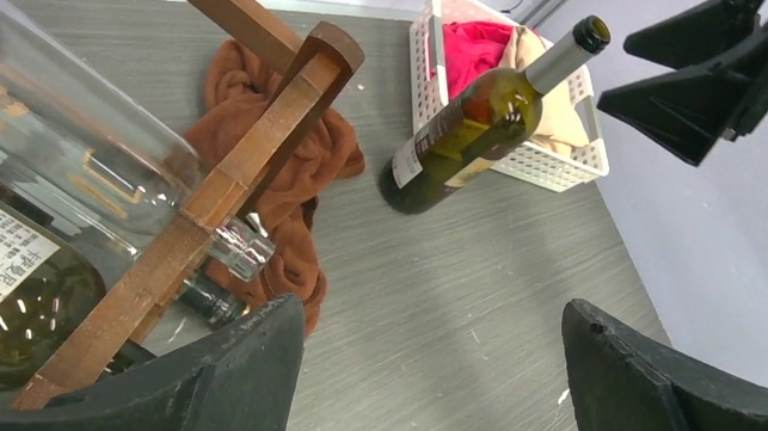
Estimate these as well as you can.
How much more forward travel do the fingers need to be level with the wine bottle seen at x=19, y=288?
Options: 0.043 meters | 0.075 meters
Answer:
0.043 meters
Sideways distance, fingertips to the wine bottle seen at x=19, y=288?
Options: right: 0.177 meters | left: 0.177 meters
Answer:
left: 0.177 meters
